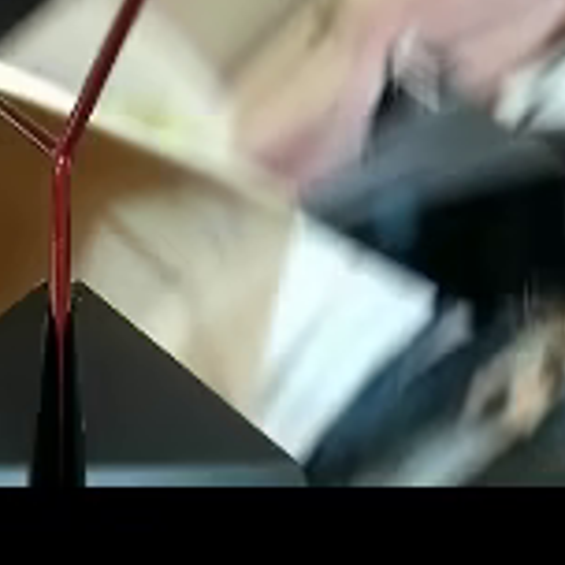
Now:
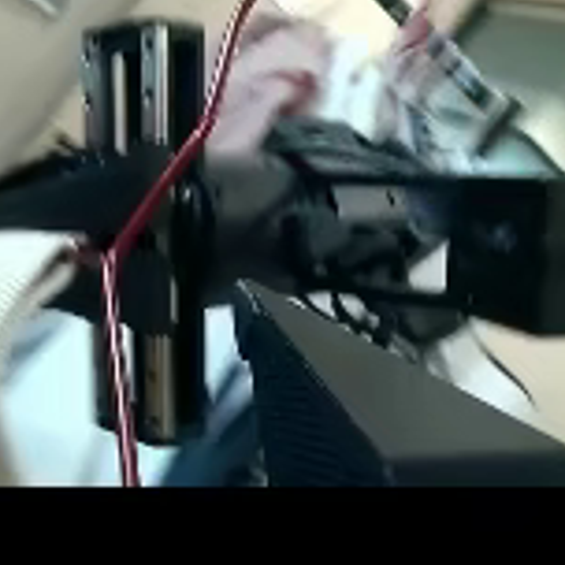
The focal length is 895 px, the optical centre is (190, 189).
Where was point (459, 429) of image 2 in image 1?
on the gripper
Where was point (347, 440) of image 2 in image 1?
on the gripper
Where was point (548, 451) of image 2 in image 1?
on the gripper
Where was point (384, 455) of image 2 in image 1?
on the gripper
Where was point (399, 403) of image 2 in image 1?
on the gripper
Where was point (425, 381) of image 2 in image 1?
on the gripper
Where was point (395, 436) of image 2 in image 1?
on the gripper
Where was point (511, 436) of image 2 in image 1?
on the gripper
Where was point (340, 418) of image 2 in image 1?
on the gripper
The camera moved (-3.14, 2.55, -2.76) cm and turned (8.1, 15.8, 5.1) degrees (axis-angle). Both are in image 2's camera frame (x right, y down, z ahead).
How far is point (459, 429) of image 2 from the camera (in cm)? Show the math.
Match in image 1: it moves with the camera, so can't triangulate
Depth ≈ 10.5 cm
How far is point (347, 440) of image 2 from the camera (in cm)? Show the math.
Match in image 1: it moves with the camera, so can't triangulate
Depth ≈ 11.7 cm
